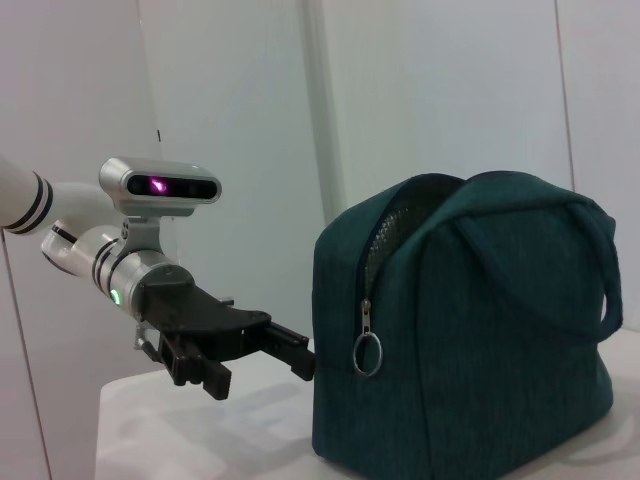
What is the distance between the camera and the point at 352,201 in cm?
134.7

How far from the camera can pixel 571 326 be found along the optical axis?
437 mm

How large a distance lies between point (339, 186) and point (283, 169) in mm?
144

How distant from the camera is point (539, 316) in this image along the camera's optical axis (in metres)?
0.422

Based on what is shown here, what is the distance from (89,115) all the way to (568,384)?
1.247m

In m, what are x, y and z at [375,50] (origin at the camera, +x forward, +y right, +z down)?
(1.131, 0.090, -0.357)

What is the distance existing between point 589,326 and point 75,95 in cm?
127.0

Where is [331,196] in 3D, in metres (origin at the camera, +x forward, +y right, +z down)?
(1.457, 0.011, -0.111)

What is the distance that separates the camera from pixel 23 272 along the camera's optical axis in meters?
1.418

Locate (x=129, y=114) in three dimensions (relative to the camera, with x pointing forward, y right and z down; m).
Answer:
(1.406, -0.455, -0.295)

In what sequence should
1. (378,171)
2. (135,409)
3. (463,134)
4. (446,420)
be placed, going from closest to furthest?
(446,420)
(135,409)
(463,134)
(378,171)

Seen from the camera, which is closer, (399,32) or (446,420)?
(446,420)

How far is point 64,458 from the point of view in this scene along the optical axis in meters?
1.507

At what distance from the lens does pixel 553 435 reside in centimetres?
45.8

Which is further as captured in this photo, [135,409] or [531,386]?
[135,409]

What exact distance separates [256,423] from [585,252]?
1.094ft

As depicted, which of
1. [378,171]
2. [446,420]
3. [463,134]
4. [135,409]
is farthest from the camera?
[378,171]

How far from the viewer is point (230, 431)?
1.868 feet

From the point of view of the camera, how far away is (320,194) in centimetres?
145.8

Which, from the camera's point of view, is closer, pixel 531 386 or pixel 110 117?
pixel 531 386

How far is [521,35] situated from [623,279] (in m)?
0.328

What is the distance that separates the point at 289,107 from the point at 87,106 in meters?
0.459

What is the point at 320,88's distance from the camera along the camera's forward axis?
4.562ft
